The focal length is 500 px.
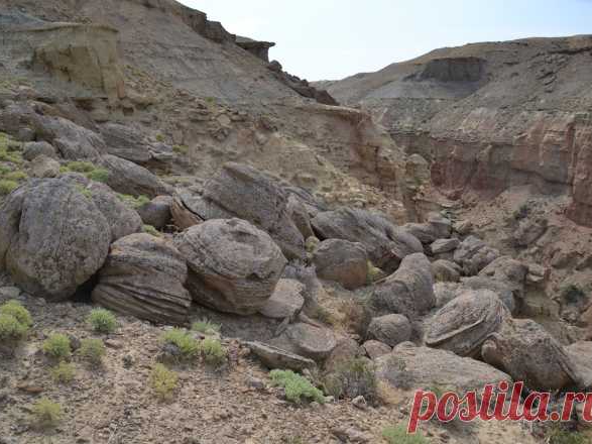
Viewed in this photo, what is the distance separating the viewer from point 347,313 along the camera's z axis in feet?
38.5

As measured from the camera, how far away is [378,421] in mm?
6618

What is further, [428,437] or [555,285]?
[555,285]

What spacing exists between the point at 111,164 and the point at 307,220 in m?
5.87

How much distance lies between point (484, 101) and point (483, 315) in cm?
5190

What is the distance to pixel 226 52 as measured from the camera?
30449mm

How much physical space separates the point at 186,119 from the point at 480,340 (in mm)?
16793

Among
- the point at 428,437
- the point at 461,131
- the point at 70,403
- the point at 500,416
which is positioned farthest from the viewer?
the point at 461,131

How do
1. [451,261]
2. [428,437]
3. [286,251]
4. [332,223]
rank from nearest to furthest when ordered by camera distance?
[428,437], [286,251], [332,223], [451,261]

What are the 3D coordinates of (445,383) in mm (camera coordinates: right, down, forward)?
(2478, 2687, 8276)

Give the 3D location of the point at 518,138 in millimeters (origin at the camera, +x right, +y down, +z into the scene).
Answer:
(19005, -7095, 42519)

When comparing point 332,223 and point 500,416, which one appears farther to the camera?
point 332,223

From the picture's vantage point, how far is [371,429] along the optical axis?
248 inches

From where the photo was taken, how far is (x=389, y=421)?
6.71 m

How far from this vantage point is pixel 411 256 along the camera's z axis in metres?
15.7

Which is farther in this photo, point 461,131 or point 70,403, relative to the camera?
point 461,131

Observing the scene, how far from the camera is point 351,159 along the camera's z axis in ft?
91.2

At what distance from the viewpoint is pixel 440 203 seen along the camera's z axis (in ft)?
142

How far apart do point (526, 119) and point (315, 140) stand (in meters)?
26.8

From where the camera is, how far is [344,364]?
26.1 ft

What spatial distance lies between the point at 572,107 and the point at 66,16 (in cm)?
3726

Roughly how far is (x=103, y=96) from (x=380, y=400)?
17.3 m

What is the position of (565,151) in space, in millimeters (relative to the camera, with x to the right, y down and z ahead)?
(20209, -5261, 37427)
